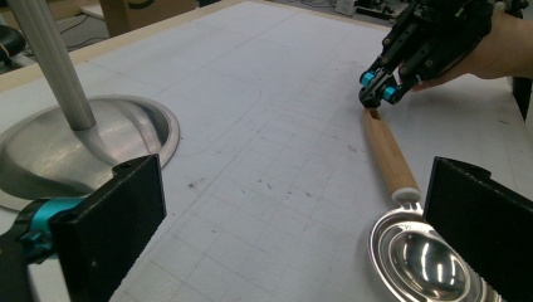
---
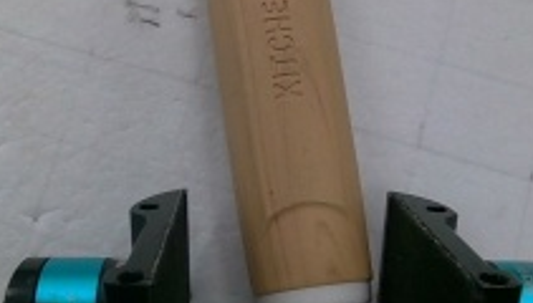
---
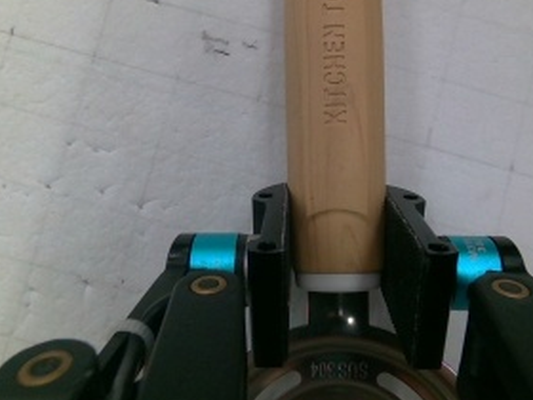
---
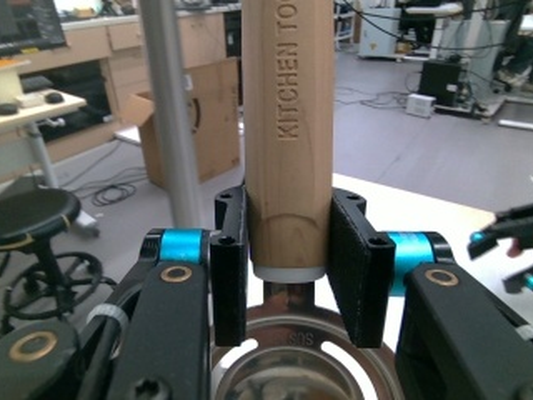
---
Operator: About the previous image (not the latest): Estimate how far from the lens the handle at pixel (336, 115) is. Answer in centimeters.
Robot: About 8.1 centimeters from the camera.
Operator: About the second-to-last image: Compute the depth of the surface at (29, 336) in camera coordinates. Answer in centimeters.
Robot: Around 11.4 centimeters.
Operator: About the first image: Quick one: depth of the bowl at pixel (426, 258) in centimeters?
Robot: It's about 16.6 centimeters away.
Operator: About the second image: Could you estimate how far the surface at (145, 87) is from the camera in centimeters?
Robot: 11.6 centimeters, roughly.
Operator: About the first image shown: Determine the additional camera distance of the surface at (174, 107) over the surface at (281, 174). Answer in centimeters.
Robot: My estimate is 5.9 centimeters.
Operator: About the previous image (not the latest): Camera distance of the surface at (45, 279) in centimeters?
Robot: About 11.4 centimeters.
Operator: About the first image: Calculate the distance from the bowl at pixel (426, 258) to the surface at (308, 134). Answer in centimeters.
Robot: approx 14.0 centimeters
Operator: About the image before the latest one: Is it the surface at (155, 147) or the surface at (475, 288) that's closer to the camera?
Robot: The surface at (475, 288) is the nearer one.
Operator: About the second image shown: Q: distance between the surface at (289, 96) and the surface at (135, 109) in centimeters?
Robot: Close to 3.6 centimeters.
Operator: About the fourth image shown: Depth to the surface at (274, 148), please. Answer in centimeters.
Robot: It's about 8.4 centimeters away.
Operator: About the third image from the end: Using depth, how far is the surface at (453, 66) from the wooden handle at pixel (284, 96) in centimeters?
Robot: About 4.5 centimeters apart.
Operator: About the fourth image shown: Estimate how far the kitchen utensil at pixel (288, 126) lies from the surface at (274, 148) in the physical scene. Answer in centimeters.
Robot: That's roughly 0.6 centimeters.
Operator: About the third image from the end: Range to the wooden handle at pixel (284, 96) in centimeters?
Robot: The depth is 9.6 centimeters.
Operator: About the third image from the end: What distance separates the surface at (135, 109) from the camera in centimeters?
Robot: Roughly 11.4 centimeters from the viewpoint.
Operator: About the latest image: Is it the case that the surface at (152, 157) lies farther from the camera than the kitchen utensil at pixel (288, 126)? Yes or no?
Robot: yes
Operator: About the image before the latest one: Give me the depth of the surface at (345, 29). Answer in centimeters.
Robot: The depth is 8.3 centimeters.
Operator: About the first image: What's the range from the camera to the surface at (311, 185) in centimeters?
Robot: About 21.5 centimeters.
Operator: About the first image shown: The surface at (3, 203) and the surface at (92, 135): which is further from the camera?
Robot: The farther one is the surface at (92, 135).
